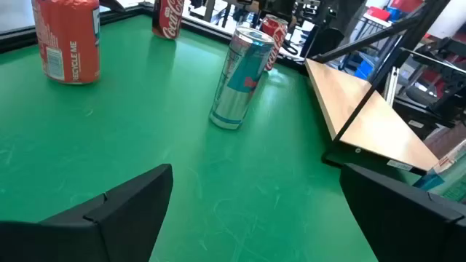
Q1. In the camera's picture, would you move the gripper up or down to point at the blue-topped can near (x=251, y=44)?
A1. up

